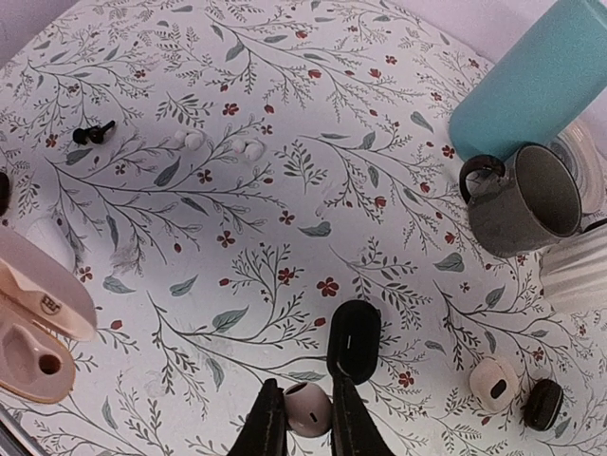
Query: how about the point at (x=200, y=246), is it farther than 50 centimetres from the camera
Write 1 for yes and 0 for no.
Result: 0
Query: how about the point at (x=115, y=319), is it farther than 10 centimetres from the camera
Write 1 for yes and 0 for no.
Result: 1
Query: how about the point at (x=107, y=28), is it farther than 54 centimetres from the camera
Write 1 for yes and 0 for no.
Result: 0
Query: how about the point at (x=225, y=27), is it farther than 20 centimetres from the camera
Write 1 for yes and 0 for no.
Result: 1
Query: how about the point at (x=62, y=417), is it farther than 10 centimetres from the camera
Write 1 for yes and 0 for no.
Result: 1
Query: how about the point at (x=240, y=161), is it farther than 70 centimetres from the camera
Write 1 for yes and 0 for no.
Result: 0
